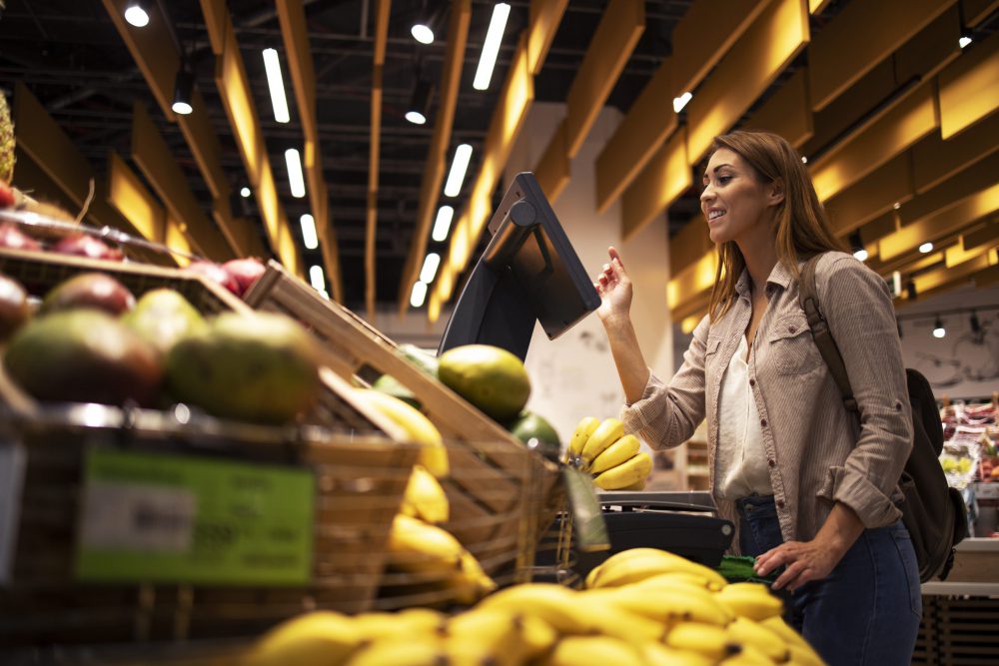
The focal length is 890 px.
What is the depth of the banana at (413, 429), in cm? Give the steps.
Endpoints: (370, 389), (447, 475)
True size ≈ 14.0 cm
Size in the image = sqrt((447 - 370)^2 + (475 - 389)^2) = 115 px
Depth = focal length * true size / size in the image = 890 * 14.0 / 115 = 108.3 cm
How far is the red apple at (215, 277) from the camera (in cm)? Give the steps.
Endpoints: (188, 265), (240, 292)
True size ≈ 8.7 cm
Size in the image = sqrt((240 - 188)^2 + (292 - 265)^2) = 59 px
Depth = focal length * true size / size in the image = 890 * 8.7 / 59 = 131.2 cm
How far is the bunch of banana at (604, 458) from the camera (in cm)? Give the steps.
Endpoints: (565, 457), (651, 457)
True size ≈ 28.7 cm
Size in the image = 651 - 565 = 86 px
Depth = focal length * true size / size in the image = 890 * 28.7 / 86 = 297.0 cm
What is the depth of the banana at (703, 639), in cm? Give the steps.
Endpoints: (669, 630), (741, 652)
True size ≈ 8.0 cm
Size in the image = sqrt((741 - 669)^2 + (652 - 630)^2) = 75 px
Depth = focal length * true size / size in the image = 890 * 8.0 / 75 = 94.9 cm
